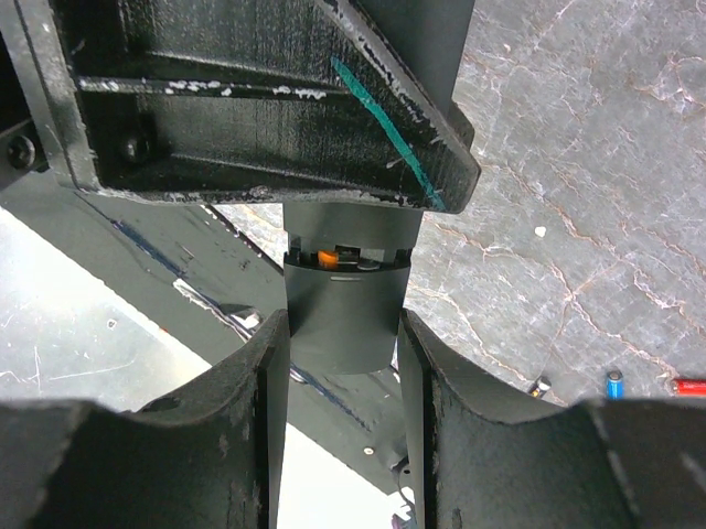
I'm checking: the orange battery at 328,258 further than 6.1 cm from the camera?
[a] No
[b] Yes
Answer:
[b]
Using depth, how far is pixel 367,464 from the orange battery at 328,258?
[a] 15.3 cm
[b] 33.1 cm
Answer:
[b]
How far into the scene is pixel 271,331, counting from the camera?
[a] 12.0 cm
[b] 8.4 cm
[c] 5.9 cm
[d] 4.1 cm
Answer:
[a]
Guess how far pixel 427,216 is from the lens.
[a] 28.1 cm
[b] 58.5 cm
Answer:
[a]
